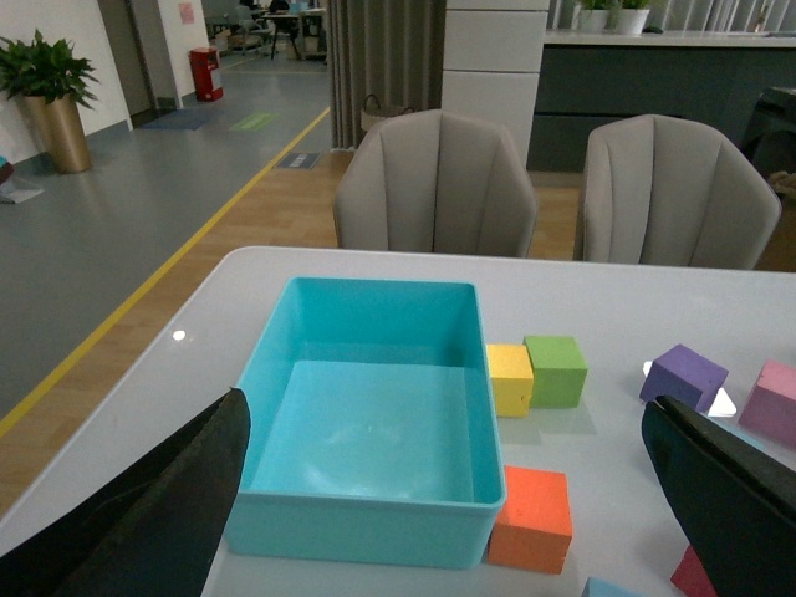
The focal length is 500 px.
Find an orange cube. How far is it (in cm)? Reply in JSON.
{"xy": [531, 534], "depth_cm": 39.3}
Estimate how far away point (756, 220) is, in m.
1.01
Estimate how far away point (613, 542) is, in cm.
44.4
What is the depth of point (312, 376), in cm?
63.1
